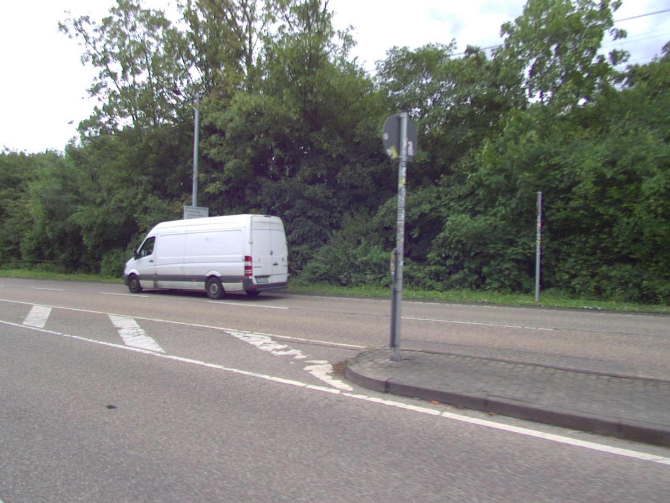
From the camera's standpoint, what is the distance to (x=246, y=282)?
43.9 ft

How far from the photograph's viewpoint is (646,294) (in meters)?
12.5

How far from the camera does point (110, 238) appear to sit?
24.0m

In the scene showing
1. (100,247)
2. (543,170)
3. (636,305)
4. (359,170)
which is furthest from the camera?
(100,247)

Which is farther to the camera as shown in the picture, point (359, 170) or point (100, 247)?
point (100, 247)

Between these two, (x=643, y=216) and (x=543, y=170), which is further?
(x=543, y=170)

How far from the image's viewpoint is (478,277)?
14.8 metres

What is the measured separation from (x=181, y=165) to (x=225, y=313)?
1432cm

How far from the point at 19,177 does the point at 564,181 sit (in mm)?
42940

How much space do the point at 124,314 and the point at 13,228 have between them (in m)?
29.3

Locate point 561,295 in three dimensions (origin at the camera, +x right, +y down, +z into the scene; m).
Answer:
(6.08, 1.14, 13.31)

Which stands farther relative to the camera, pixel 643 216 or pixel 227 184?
pixel 227 184

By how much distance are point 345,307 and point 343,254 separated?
181 inches

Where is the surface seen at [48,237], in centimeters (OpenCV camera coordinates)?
(-1759, -84, 2686)

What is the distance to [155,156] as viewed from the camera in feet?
74.9

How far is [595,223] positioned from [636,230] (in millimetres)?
1045

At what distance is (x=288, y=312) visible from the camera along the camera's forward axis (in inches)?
434

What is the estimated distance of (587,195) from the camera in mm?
12931

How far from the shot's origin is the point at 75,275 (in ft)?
91.4

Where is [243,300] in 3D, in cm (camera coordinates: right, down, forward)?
(-267, 139, 1330)

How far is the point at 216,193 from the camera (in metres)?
21.8

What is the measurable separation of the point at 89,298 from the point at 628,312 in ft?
50.1

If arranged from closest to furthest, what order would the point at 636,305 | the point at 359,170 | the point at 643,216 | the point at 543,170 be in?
1. the point at 636,305
2. the point at 643,216
3. the point at 543,170
4. the point at 359,170
